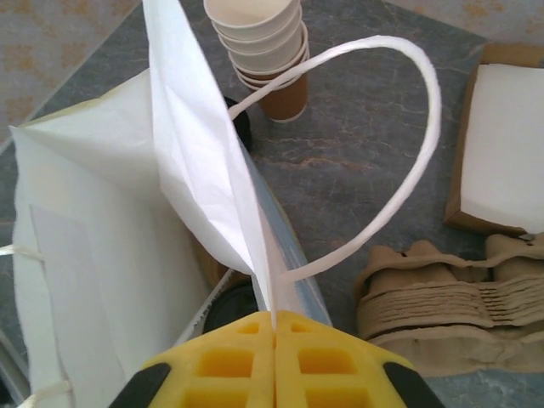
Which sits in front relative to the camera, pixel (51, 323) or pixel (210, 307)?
pixel (51, 323)

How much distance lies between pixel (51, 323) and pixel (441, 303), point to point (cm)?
around 25.8 centimeters

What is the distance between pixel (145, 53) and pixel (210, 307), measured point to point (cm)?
around 47.6 centimeters

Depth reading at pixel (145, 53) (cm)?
around 56.1 centimeters

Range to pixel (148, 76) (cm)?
around 18.3 centimeters

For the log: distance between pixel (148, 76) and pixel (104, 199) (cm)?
around 10.2 centimeters

